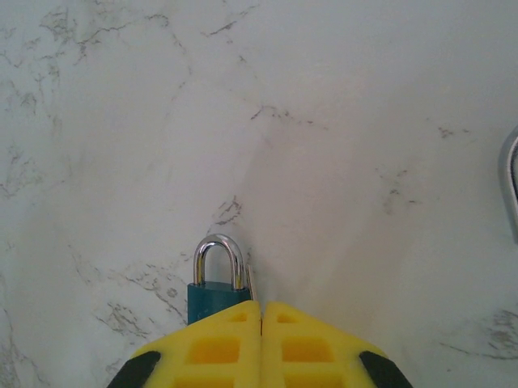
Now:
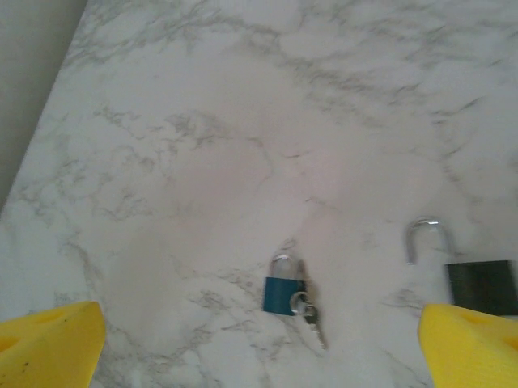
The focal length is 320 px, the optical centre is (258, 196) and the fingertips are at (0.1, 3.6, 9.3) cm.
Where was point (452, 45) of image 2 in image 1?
out of view
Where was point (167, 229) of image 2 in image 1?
[61, 202]
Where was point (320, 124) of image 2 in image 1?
out of view
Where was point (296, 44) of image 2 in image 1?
out of view
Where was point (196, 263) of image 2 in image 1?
[99, 257]
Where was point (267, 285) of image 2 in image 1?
[189, 301]
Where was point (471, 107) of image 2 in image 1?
out of view
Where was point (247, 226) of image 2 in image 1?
[159, 185]
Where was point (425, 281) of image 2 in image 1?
out of view
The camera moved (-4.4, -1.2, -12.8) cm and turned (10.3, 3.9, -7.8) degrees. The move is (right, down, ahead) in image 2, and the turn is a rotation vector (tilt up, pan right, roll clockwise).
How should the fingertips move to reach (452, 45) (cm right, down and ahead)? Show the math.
Same point in image 1: out of view, so can't triangulate
Depth ≈ 22.2 cm
Right of the camera ≈ 13.6 cm
Down from the camera ≈ -10.6 cm
From the fingertips = (right, down, depth) - fingertips = (13.6, -10.6, 22.2) - (0.1, 3.6, 9.3) = (13.5, -14.2, 12.9) cm
If I closed now, would that point be between the fingertips? no
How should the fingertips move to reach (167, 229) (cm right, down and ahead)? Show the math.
Same point in image 1: (61, 202)
Lens distortion: small
Corrected for the turn = (61, 202) rotated by (-10.3, -3.9, 7.8) degrees = (24, 232)
Parallax in x = 24 - 167 = -143 px
Pixels from centre = 24 - 258 = -234 px
Depth = (focal length * move right - pixels from centre * move ahead) / parallax = (320 * (-4.4) - (-234) * (-12.8)) / (-143) = (-1408 - 2995.2) / (-143) = -4403.2 / (-143) = 30.8 cm
Right of the camera = (x - centre x) * depth / focal length = (167 - 258) * 30.8 / 320 = -8.8 cm
Down from the camera = (y - centre y) * depth / focal length = (229 - 196) * 30.8 / 320 = 3.2 cm
From the fingertips = (right, down, depth) - fingertips = (-8.8, 3.2, 30.8) - (0.1, 3.6, 9.3) = (-8.9, -0.4, 21.5) cm
If I closed now, would that point be between the fingertips? no
